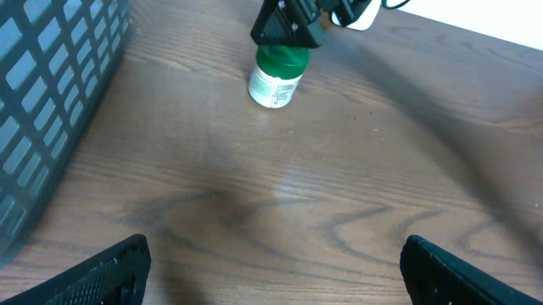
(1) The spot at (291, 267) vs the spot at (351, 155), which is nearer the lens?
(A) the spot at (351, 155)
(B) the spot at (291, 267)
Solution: (B)
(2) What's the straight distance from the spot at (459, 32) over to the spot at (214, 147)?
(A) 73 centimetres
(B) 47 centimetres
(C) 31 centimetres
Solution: (A)
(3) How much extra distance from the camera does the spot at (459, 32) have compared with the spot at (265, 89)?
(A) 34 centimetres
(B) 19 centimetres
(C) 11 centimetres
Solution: (A)
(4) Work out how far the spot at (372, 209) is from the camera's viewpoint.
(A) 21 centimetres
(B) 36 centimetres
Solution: (B)
